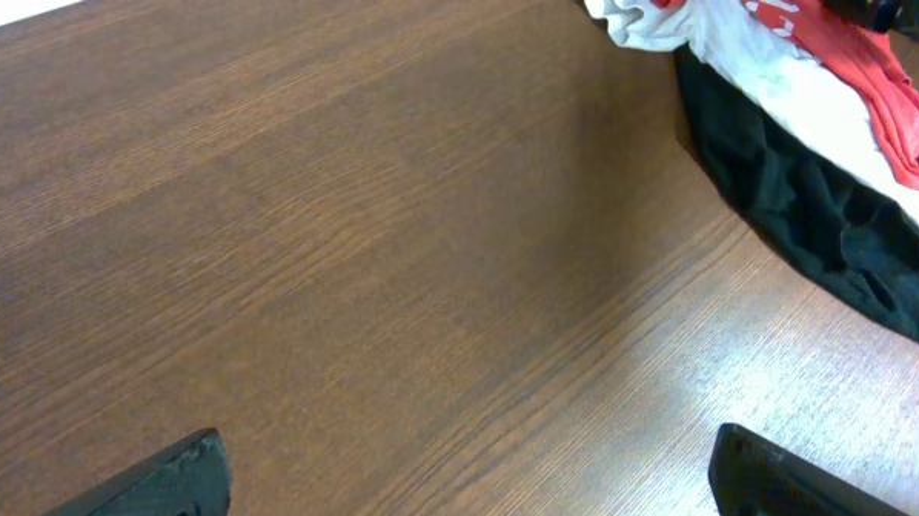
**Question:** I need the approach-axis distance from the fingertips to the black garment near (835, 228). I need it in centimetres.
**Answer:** 31.3

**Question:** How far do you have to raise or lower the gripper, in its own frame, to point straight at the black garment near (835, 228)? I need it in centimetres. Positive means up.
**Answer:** -7.0

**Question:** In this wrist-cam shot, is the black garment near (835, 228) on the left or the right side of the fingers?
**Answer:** right

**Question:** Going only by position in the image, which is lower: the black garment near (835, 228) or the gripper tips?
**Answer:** the gripper tips

